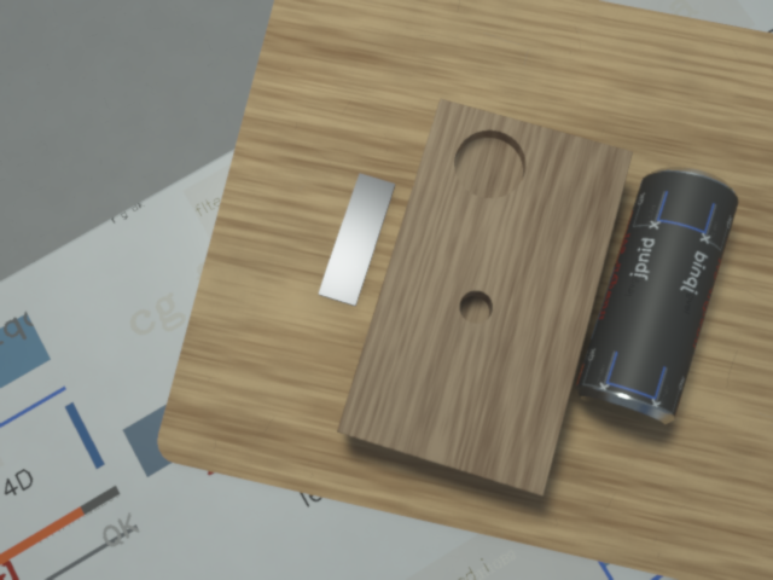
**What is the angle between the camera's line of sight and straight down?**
about 10 deg

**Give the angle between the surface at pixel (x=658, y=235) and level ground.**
about 32 deg

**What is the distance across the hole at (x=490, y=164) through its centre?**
about 3.9 cm

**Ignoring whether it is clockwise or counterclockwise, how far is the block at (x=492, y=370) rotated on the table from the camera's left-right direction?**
about 73 deg

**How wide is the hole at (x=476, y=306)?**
about 1.8 cm

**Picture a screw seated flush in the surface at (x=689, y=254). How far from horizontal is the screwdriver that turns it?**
about 84 deg

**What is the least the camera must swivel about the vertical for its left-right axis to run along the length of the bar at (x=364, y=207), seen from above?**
about 72 deg

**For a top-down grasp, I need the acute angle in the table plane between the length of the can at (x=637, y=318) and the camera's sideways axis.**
about 70 deg

